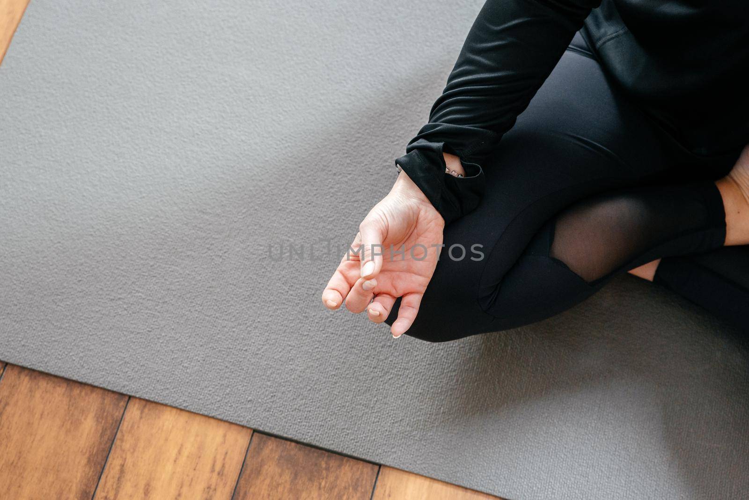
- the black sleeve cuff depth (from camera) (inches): 25.0
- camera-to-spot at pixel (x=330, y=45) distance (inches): 35.7
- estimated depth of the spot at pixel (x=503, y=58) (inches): 24.7
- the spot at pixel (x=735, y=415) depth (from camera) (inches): 30.0
